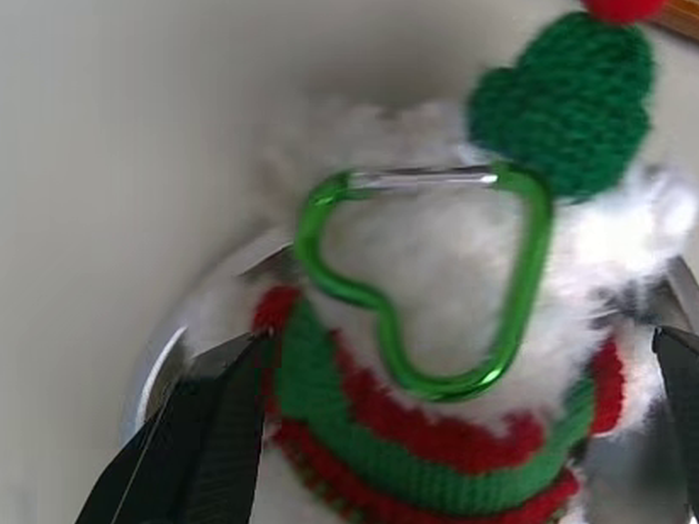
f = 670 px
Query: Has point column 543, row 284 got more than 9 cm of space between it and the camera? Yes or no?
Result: yes
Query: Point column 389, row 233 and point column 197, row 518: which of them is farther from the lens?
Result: point column 389, row 233
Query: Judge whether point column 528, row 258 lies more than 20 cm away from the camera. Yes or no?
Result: no
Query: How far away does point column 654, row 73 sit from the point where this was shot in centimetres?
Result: 10.9 cm
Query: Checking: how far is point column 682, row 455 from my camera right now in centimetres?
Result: 9.6 cm
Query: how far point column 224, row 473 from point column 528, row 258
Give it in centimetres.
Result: 5.7 cm
